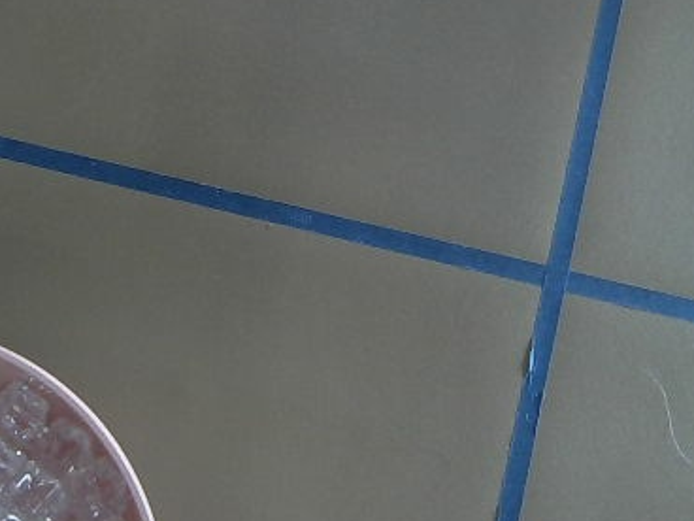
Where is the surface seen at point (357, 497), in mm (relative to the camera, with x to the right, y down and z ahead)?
(4, 105, 398)

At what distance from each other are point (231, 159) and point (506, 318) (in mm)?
147

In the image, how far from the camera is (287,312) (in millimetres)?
402

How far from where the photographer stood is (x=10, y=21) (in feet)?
1.316

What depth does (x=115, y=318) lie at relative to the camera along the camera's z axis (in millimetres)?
395

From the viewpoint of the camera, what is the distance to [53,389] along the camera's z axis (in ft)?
0.996

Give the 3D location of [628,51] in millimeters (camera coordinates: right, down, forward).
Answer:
(134, -100, 424)

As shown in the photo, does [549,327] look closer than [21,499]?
No

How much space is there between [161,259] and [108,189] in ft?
0.136

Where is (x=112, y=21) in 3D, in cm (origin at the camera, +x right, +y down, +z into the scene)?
(-11.2, -11.4, 40.5)

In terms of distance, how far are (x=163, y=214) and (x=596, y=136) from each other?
0.679 ft

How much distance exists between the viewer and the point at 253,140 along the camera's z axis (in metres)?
0.407

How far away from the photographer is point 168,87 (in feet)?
1.329

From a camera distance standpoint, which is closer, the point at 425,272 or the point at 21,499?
the point at 21,499

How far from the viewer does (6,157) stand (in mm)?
396

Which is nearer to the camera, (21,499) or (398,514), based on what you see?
(21,499)

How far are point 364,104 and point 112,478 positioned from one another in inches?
7.94

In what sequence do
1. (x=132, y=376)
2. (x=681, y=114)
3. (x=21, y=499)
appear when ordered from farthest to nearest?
(x=681, y=114)
(x=132, y=376)
(x=21, y=499)

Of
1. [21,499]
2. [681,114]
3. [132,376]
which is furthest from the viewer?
[681,114]

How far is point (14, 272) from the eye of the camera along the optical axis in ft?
1.288

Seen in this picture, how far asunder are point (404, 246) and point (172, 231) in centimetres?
10.8

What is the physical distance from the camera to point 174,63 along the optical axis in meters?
0.406

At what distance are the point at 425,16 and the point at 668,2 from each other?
117 mm
